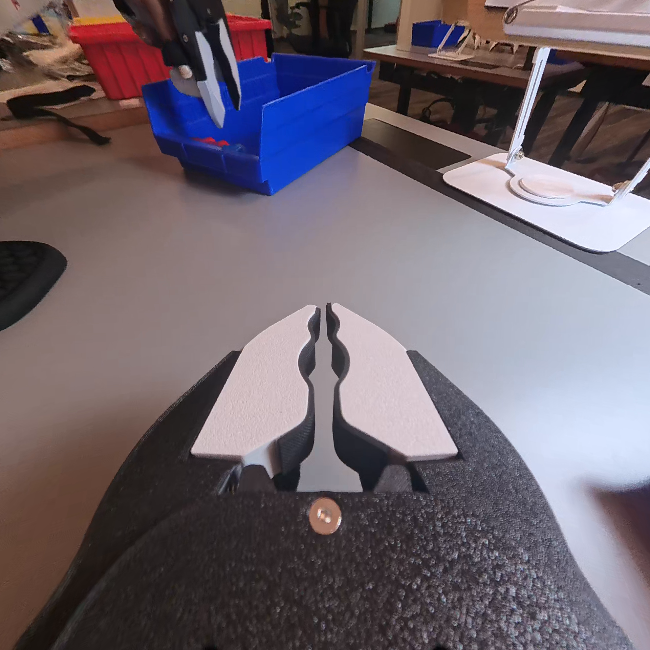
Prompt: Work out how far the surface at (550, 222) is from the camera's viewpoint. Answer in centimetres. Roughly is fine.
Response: 32

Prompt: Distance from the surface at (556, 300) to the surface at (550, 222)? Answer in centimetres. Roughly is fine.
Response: 13

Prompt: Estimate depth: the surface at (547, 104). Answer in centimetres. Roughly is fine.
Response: 143

